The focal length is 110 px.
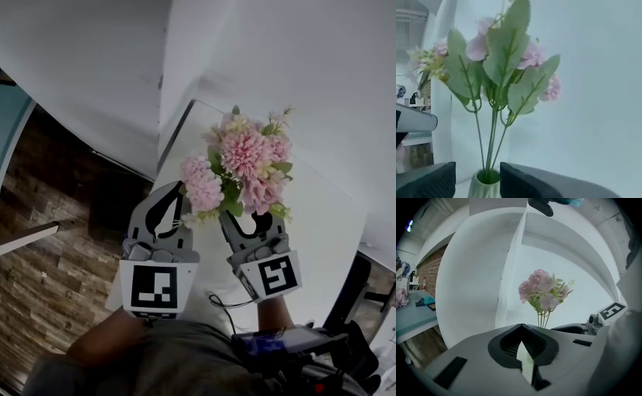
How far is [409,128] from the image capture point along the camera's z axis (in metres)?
0.073

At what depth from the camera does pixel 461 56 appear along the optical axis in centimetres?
8.3

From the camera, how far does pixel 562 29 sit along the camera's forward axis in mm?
253

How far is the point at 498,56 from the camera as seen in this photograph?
85mm

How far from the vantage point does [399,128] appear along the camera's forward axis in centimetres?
6.2

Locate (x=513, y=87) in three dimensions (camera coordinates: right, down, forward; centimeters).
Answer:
(-0.5, -1.0, 9.8)

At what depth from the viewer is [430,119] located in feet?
0.341

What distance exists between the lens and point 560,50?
260 mm

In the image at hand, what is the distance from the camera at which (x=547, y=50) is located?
0.280m

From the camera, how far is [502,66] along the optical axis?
0.088m

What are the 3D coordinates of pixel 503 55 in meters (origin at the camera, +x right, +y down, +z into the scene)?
(-0.011, -0.034, 0.086)

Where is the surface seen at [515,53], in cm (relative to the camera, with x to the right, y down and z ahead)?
(-0.1, -3.7, 8.8)
